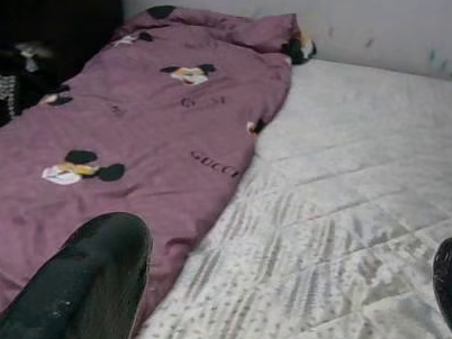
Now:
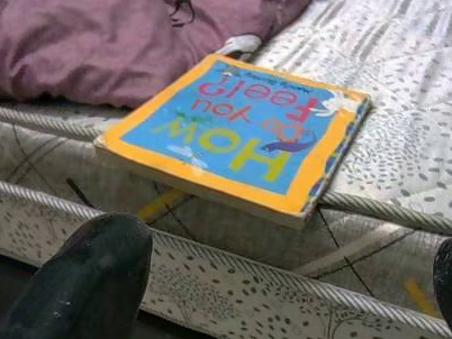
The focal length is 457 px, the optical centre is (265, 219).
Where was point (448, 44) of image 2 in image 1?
[304, 327]
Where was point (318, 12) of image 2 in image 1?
[193, 275]
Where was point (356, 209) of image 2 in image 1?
out of view
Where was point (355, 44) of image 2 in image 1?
[222, 327]
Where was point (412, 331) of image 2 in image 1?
out of view
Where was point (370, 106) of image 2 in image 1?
out of view
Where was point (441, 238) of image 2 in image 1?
out of view
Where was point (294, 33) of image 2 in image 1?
[166, 310]
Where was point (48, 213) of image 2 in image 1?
out of view
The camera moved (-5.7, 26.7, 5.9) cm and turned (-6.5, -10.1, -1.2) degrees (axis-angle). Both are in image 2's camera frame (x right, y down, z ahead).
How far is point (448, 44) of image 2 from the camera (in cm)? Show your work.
Same point in image 1: (304, 327)
Lens distortion: small
Without the rotation = (304, 327) rotated by (6.5, 10.1, 1.2) degrees = (384, 277)
Shift in y = 277 − 44 = 233 px
Pixels from centre = 277 − 219 = 58 px
Depth = (focal length × move down − pixels from centre × move ahead) ÷ shift = (457 × 26.7 − 58 × 5.9) ÷ 233 = (12201.9 − 342.2) ÷ 233 = 11859.7 ÷ 233 = 50.9 cm
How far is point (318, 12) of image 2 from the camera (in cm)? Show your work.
Same point in image 1: (193, 275)
Lens distortion: small
Without the rotation = (193, 275) rotated by (6.5, 10.1, 1.2) degrees = (274, 222)
Shift in y = 222 − 12 = 210 px
Pixels from centre = 222 − 219 = 3 px
Depth = (focal length × move down − pixels from centre × move ahead) ÷ shift = (457 × 26.7 − 3 × 5.9) ÷ 210 = (12201.9 − 17.7) ÷ 210 = 12184.2 ÷ 210 = 58.0 cm
